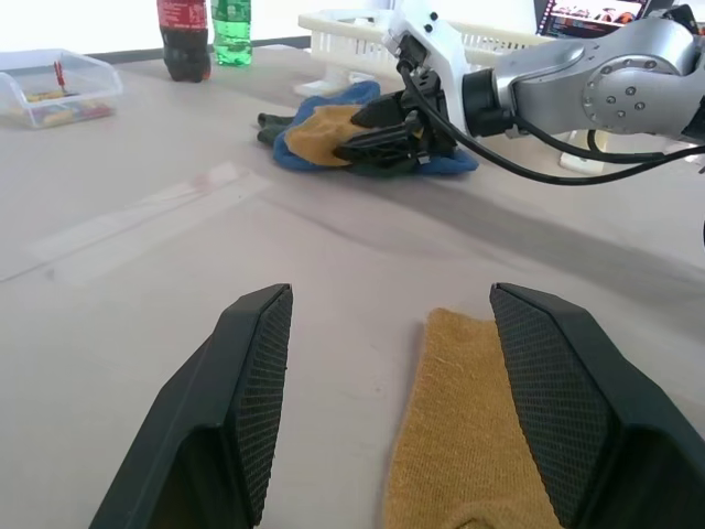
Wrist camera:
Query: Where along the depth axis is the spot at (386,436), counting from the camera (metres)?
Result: Roughly 0.181 metres.
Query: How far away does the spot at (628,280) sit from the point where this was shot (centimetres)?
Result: Roughly 29.7 centimetres.
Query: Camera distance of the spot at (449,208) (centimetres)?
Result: Roughly 35.7 centimetres.
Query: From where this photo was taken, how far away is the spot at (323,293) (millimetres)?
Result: Roughly 253 millimetres.
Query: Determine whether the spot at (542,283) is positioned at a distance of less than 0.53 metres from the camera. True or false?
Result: True.
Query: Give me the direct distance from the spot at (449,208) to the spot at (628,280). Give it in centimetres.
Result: Roughly 13.8 centimetres.
